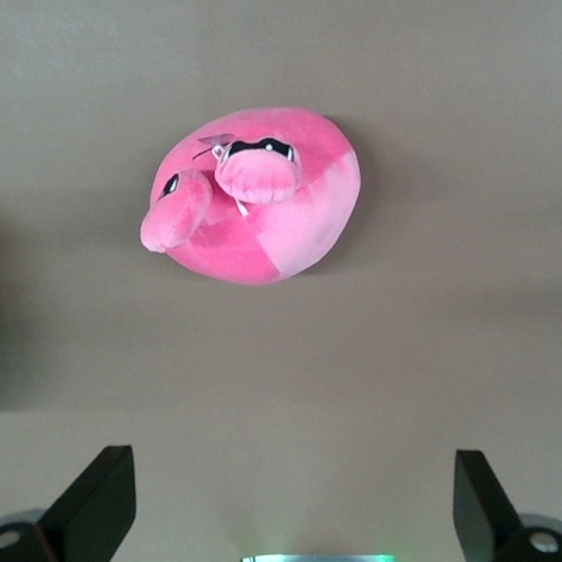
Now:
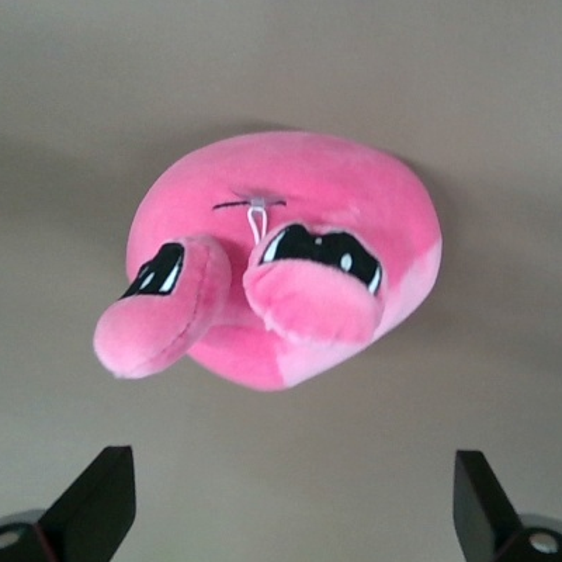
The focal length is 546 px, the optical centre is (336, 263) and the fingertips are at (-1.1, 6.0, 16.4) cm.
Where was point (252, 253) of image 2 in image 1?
[217, 163]
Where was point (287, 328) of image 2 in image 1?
[244, 190]
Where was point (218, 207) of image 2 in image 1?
[195, 157]
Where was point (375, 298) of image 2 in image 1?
[292, 162]
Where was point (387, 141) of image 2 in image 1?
[304, 107]
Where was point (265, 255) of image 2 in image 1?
[223, 158]
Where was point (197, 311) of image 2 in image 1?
[192, 195]
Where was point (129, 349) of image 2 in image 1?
[160, 225]
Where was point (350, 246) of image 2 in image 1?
[271, 141]
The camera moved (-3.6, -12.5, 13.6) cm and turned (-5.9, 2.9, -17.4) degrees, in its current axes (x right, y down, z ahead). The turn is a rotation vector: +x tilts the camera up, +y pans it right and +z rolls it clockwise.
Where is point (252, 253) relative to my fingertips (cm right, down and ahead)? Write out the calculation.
In image 1: (217, 163)
Lens distortion: small
Without the rotation = (217, 163) rotated by (5.9, -2.9, 17.4) degrees = (230, 66)
Parallax in y = 66 − 253 = -187 px
Pixels from centre = 66 − 263 = -197 px
Depth = (focal length × move down − pixels from centre × move ahead) / parallax = (546 × (-12.5) − (-197) × 13.6) / (-187) = (-6825 − (-2679.2)) / (-187) = -4145.8 / (-187) = 22.2 cm
Right of the camera = (x − centre x) × depth / focal length = (252 − 336) × 22.2 / 546 = -3.4 cm
Down from the camera = (y − centre y) × depth / focal length = (253 − 263) × 22.2 / 546 = -0.4 cm
From the fingertips = (right, down, depth) − fingertips = (-3.4, -0.4, 22.2) − (-1.1, 6.0, 16.4) = (-2.3, -6.4, 5.8) cm
If I closed now, would that point be between the fingertips? no
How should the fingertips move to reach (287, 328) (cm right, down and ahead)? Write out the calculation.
In image 1: (244, 190)
Lens distortion: small
Without the rotation = (244, 190) rotated by (5.9, -2.9, 17.4) degrees = (249, 102)
Parallax in y = 102 − 328 = -226 px
Pixels from centre = 102 − 263 = -161 px
Depth = (focal length × move down − pixels from centre × move ahead) / parallax = (546 × (-12.5) − (-161) × 13.6) / (-226) = (-6825 − (-2189.6)) / (-226) = -4635.4 / (-226) = 20.5 cm
Right of the camera = (x − centre x) × depth / focal length = (287 − 336) × 20.5 / 546 = -1.8 cm
Down from the camera = (y − centre y) × depth / focal length = (328 − 263) × 20.5 / 546 = 2.4 cm
From the fingertips = (right, down, depth) − fingertips = (-1.8, 2.4, 20.5) − (-1.1, 6.0, 16.4) = (-0.7, -3.6, 4.1) cm
If I closed now, would that point be between the fingertips? no
